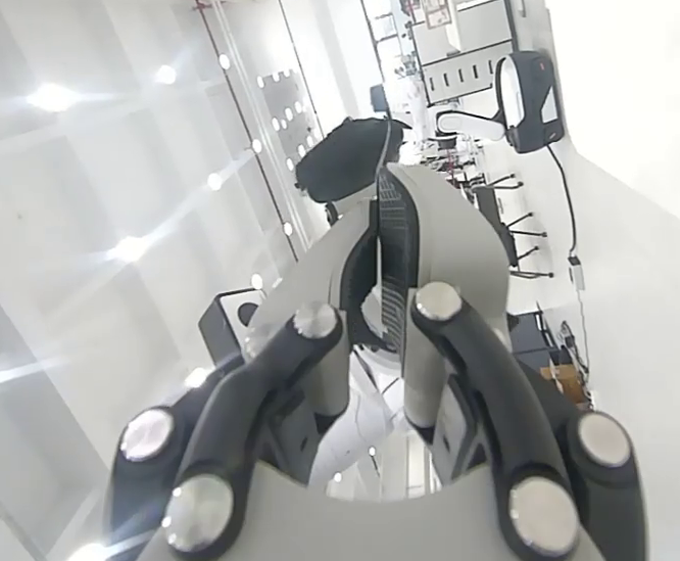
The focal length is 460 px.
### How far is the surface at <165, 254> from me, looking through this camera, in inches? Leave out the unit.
234.6

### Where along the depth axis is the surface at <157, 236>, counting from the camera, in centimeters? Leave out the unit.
585.4

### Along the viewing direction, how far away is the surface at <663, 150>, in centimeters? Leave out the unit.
38.0

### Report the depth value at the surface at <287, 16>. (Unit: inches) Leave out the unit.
260.5

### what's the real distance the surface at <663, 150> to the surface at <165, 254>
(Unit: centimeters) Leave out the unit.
610.3

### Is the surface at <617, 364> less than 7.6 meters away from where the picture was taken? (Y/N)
Y

